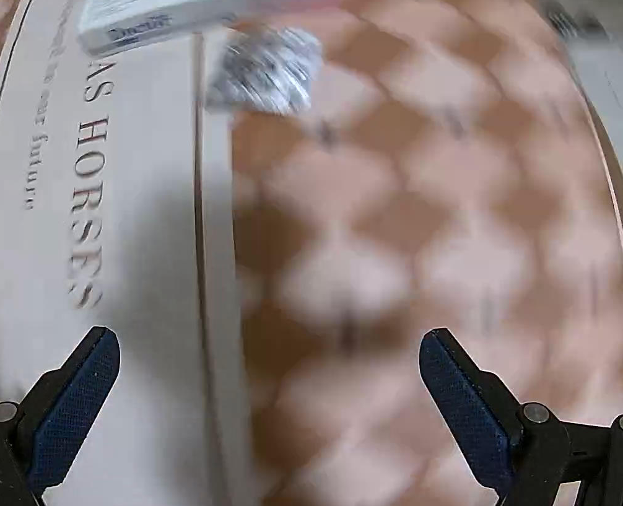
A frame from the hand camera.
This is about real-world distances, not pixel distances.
* **the spot at pixel column 345, row 171 ↔ the spot at pixel column 72, row 333 distance:** 8.7 inches.
* **the spot at pixel column 342, row 83–the spot at pixel column 140, row 462 distance:** 11.7 inches.
* **estimated depth of the spot at pixel column 345, row 171:** 9.2 inches.
* **depth reading for the spot at pixel column 342, row 83:** 9.4 inches.
* **Euclidean the spot at pixel column 215, row 262–the spot at pixel column 377, row 327:** 4.2 inches.
* **the spot at pixel column 215, row 262 camera depth:** 9.1 inches.
